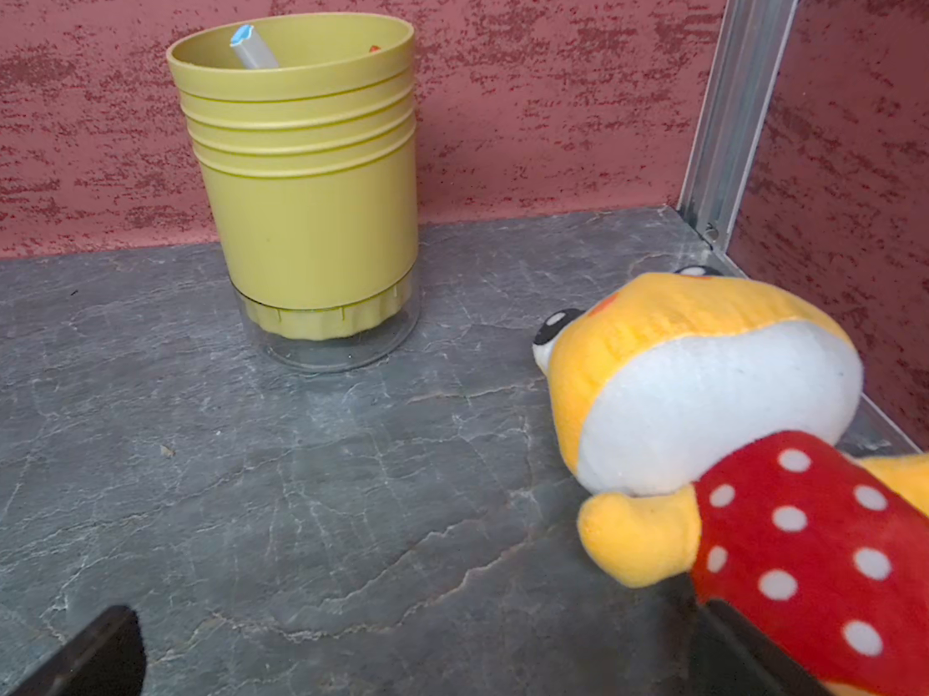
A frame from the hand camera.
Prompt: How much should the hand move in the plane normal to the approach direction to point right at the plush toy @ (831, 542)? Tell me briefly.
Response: Go 4.6 inches to the right and 1.3 inches down.

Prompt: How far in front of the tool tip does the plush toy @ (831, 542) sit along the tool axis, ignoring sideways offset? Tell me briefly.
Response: Something like 2.1 inches.

